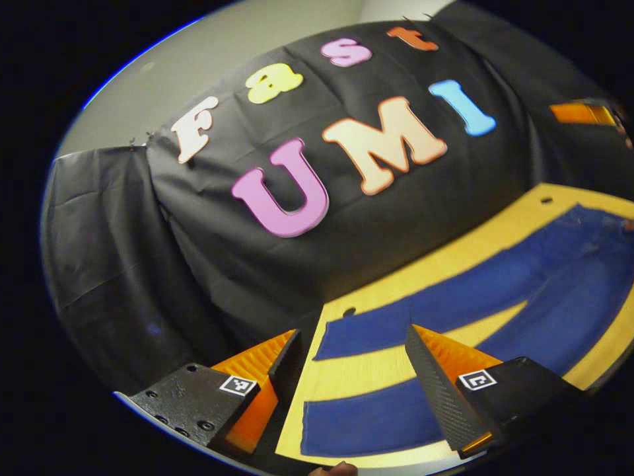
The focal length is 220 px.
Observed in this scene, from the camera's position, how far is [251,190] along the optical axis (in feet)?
2.185

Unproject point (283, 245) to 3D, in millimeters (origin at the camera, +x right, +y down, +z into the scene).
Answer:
(-116, 29, 722)

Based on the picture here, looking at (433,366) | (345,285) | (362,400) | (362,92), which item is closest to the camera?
(433,366)

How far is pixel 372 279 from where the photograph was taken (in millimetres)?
750

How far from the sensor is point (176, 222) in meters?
0.729

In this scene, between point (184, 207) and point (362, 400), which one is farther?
point (184, 207)

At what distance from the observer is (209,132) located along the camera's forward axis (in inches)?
23.86

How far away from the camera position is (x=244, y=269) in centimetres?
76.4

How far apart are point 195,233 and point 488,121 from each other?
4.066 ft

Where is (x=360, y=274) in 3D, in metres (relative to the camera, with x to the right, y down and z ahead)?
(0.155, 0.149, 0.744)

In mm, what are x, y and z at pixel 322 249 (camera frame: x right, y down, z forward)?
(18, 44, 716)

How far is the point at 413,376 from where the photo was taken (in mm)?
301

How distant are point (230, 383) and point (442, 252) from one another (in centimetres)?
76.5

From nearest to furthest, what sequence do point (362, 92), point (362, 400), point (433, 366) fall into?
point (433, 366), point (362, 400), point (362, 92)

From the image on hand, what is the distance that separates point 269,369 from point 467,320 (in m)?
0.453

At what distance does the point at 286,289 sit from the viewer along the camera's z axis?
78.1 centimetres

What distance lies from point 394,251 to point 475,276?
1.009 feet

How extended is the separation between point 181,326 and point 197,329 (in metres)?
0.072

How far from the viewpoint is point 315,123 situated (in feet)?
1.903

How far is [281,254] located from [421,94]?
81.7 cm

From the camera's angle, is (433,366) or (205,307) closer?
(433,366)

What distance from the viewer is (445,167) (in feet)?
1.917
